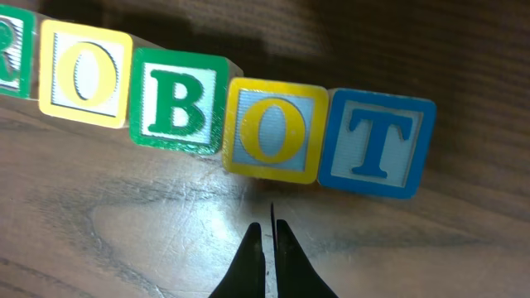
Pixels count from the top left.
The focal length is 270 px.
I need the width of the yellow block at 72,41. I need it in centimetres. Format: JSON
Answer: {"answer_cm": 2.9}
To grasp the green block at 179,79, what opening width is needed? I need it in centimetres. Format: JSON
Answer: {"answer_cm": 3.0}
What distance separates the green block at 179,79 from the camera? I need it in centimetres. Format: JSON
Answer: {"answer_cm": 8.1}
